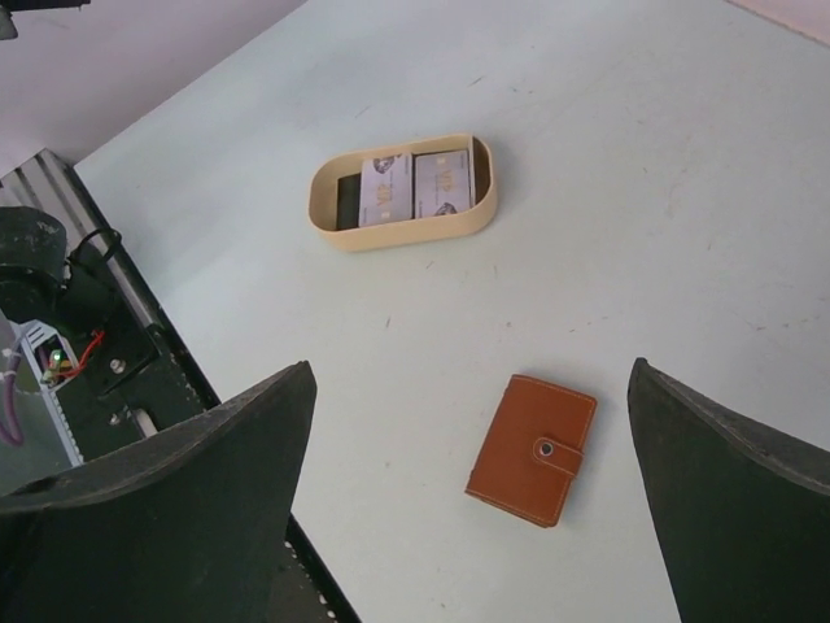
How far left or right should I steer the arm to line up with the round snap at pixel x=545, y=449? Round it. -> 6 cm right.
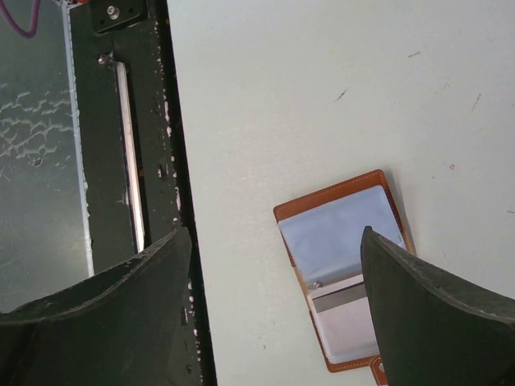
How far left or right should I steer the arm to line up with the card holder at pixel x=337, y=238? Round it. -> 5 cm right.
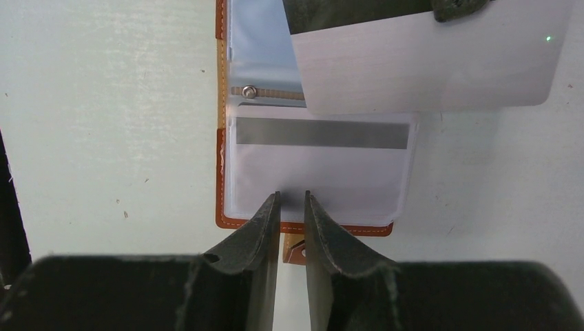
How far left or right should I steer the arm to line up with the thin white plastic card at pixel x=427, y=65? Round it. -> 5 cm right.
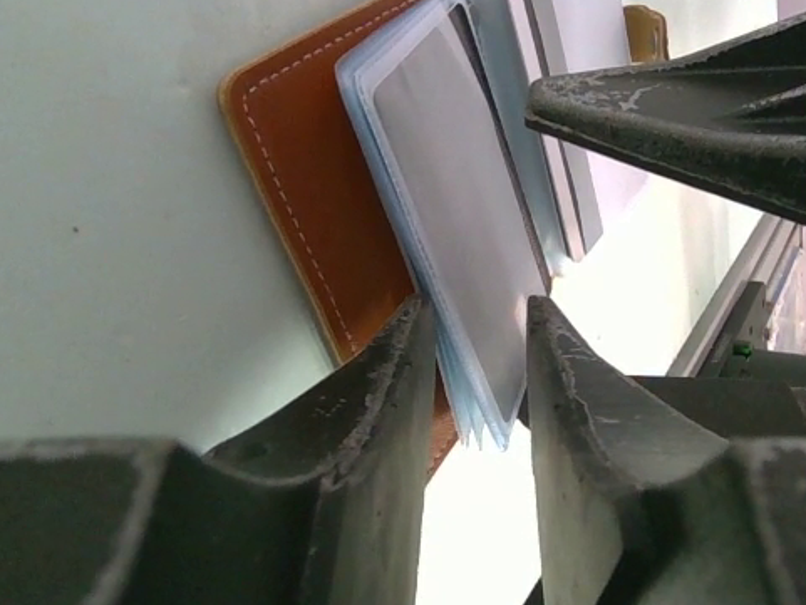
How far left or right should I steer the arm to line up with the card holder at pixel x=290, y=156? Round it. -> 3 cm left.
